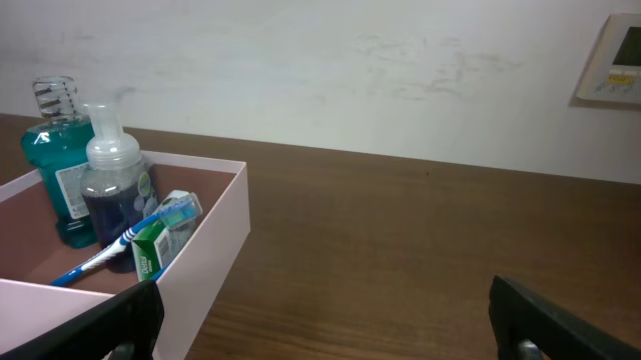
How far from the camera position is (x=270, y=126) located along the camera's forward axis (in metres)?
0.635

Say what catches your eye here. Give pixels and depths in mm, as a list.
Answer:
- green-and-white packet [150,254]: 297 mm

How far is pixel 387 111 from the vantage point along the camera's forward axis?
59.2cm

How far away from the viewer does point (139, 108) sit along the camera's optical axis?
654mm

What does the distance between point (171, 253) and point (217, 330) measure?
8.8cm

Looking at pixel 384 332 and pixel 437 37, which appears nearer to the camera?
pixel 384 332

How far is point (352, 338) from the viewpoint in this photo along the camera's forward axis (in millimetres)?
279

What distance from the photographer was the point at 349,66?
1.852 feet

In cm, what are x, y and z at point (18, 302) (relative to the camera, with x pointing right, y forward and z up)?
(-19.5, 21.0, -8.0)

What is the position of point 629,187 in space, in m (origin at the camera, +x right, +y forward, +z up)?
(0.550, 0.568, -0.015)

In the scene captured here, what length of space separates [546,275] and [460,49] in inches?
14.25

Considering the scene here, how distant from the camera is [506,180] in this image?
561 mm

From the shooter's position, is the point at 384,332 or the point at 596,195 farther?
the point at 596,195

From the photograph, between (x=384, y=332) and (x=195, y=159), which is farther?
(x=195, y=159)

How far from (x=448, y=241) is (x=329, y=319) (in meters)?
0.195

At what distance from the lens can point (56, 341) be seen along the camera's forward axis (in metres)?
0.061

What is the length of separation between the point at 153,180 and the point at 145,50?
34.7 cm

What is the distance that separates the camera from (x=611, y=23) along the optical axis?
0.472 metres
